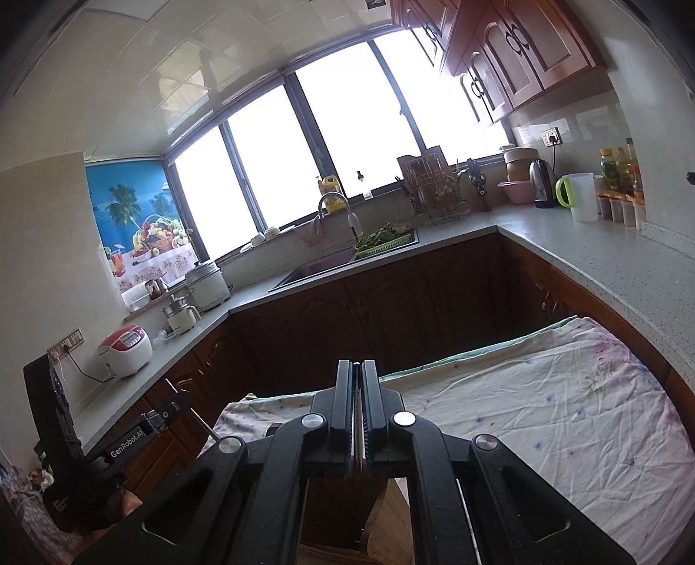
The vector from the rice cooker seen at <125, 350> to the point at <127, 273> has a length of eighty-two centimetres.
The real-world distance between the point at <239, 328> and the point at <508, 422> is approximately one hundred forty-two centimetres.
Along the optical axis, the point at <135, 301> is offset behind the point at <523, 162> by twenty-seven centimetres.
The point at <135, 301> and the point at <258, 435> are one hundred fifty-one centimetres apart.
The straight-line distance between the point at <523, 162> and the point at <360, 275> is one hundred two centimetres.
